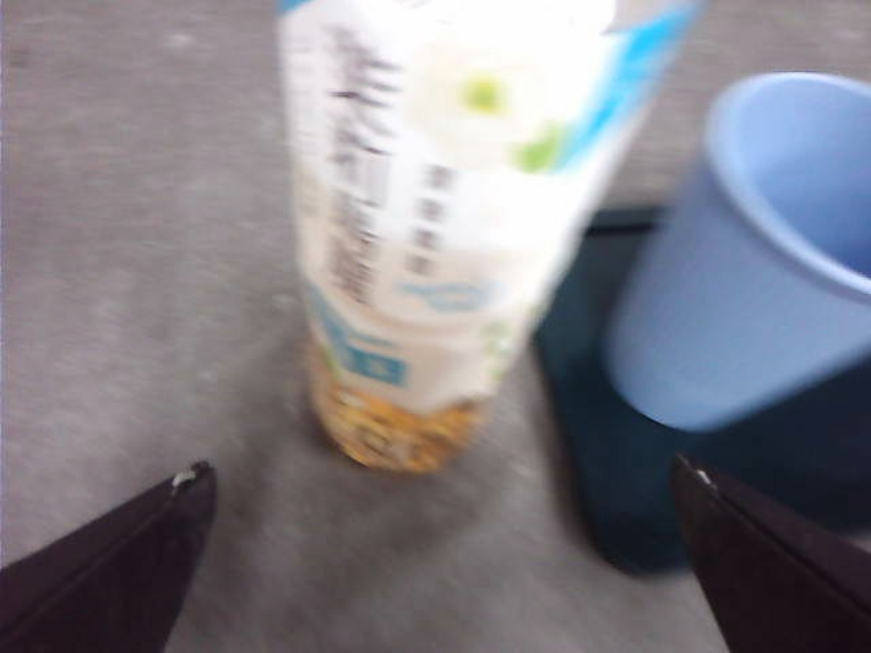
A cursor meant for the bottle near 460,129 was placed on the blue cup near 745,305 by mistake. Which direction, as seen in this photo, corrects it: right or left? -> left
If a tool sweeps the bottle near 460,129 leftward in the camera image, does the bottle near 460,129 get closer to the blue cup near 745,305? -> no
